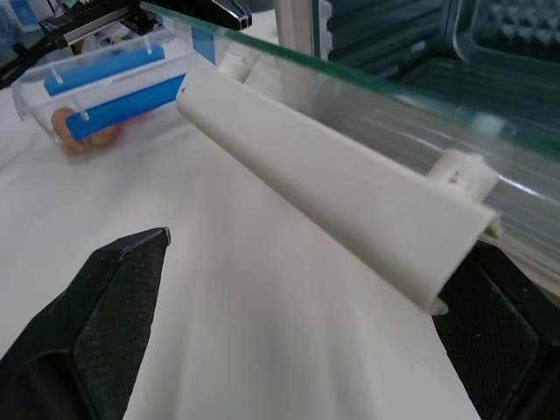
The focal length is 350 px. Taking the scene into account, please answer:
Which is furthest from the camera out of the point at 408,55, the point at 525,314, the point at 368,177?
the point at 408,55

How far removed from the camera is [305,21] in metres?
0.228

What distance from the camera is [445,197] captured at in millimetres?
70

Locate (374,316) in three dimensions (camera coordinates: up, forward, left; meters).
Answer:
(-0.056, 0.180, -0.052)

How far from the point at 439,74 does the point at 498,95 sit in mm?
54

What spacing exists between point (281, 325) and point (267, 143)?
11.4cm

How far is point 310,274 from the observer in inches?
8.08

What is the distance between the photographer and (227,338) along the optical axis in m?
0.183

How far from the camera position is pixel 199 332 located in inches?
7.38

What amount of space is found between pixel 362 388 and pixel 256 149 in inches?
4.69

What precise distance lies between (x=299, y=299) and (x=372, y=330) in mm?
42

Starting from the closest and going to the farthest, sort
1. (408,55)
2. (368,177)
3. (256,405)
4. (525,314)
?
(525,314)
(368,177)
(256,405)
(408,55)

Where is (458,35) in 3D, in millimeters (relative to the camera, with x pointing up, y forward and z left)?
(162, 320, -172)

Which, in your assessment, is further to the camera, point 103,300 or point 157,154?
point 157,154

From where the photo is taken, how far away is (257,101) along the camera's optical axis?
0.368 feet

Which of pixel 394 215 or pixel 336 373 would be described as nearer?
pixel 394 215

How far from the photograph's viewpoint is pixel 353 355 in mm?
167

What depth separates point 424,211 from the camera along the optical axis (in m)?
0.071

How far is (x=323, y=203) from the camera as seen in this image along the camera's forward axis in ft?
0.284

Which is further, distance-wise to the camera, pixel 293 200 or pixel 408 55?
pixel 408 55

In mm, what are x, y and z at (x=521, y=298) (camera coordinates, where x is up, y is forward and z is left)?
(-16, 62, -45)

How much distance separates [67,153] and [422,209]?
372 millimetres

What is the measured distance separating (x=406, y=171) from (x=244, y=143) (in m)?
0.054
